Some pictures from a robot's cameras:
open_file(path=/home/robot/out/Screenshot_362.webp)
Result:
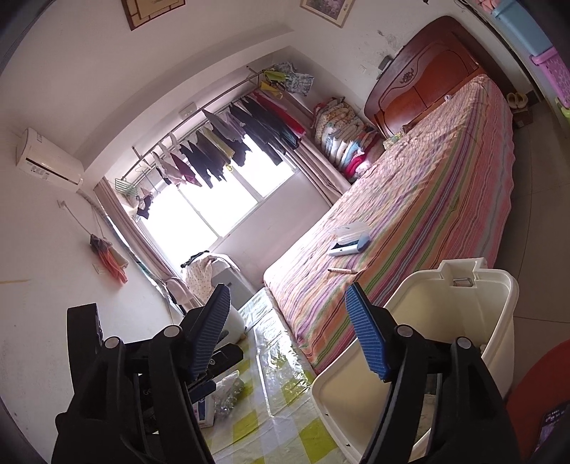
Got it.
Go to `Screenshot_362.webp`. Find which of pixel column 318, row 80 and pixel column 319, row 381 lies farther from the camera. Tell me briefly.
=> That's pixel column 318, row 80.
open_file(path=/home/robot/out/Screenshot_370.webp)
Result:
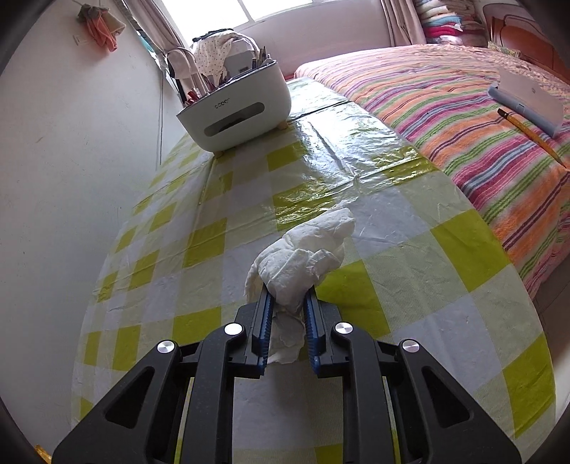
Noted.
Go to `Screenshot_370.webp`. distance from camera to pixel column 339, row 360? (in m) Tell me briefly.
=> The depth is 0.07 m.
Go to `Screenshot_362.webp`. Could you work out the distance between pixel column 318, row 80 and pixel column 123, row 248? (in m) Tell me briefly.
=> Roughly 2.97 m.
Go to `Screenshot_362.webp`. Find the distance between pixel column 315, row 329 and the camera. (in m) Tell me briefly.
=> It's about 0.39 m away.
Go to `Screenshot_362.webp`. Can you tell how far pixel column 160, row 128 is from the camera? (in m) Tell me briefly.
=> 2.14 m.
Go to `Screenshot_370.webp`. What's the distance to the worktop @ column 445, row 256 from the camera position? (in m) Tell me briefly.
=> 0.12 m or so.
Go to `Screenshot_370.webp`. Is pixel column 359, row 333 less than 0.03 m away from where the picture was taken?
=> No
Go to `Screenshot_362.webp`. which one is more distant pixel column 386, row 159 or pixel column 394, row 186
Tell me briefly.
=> pixel column 386, row 159
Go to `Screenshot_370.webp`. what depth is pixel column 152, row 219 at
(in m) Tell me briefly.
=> The depth is 0.34 m.
